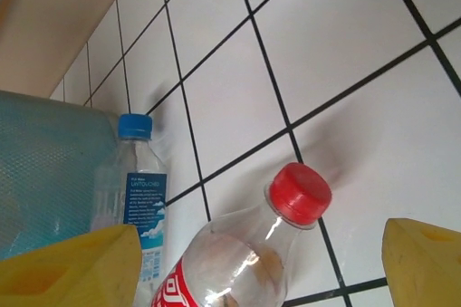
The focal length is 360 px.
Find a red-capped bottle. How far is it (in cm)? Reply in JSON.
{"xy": [244, 258], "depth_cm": 18.5}
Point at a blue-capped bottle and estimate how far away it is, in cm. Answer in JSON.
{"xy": [135, 186], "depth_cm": 29.6}
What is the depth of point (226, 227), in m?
0.197
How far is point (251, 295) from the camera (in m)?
0.184
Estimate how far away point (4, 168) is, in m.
0.289
